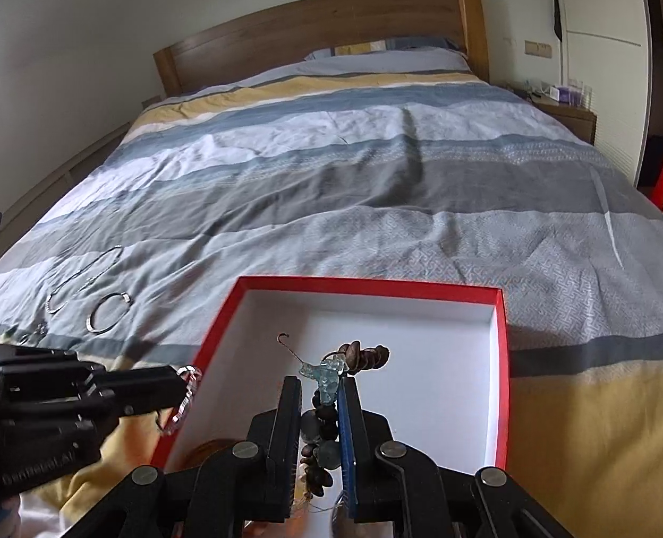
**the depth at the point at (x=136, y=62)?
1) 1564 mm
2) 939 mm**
1

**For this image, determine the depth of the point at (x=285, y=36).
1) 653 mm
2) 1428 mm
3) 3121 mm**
2

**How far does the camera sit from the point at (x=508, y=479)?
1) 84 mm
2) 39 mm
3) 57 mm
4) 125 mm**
3

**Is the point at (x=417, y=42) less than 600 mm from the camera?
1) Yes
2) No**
2

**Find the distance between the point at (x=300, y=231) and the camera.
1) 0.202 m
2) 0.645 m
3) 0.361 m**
3

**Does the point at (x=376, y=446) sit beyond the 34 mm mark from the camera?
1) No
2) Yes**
2

